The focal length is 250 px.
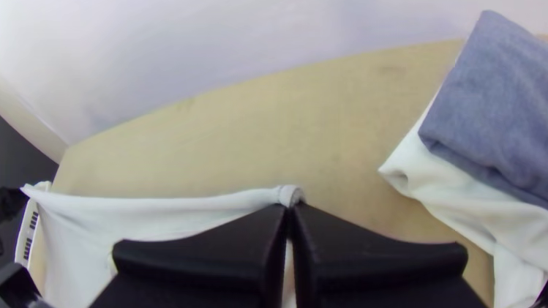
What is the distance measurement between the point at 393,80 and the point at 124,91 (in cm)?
60.9

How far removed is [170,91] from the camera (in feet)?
1.751

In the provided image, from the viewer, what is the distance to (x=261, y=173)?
0.832ft

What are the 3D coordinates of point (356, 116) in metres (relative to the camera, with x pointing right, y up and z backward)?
(0.083, 0.037, -0.242)

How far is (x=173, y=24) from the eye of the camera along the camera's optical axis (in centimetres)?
38.9

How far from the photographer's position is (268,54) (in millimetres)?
427

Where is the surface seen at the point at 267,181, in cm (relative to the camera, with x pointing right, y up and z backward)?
(-0.7, -2.7, -24.5)

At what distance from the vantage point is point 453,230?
0.491 feet

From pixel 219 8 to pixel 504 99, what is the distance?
40.5cm

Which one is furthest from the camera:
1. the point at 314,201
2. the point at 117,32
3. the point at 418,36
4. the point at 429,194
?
the point at 117,32

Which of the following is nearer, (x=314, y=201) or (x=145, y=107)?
(x=314, y=201)

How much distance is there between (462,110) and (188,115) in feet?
1.139

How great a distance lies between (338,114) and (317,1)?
0.687 feet

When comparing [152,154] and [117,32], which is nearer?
[152,154]

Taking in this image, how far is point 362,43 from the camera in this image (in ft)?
1.238

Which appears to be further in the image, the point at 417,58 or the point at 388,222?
the point at 417,58

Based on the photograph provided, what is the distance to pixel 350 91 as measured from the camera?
26.3 centimetres

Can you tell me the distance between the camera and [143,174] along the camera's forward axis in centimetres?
33.6

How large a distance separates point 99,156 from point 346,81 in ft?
1.621

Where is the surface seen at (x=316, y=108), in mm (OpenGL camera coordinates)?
(46, 49, -268)

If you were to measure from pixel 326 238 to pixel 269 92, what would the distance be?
0.276 m

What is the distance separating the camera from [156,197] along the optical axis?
29.9cm

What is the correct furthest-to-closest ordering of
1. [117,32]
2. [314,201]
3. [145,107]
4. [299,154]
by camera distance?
[145,107], [117,32], [299,154], [314,201]
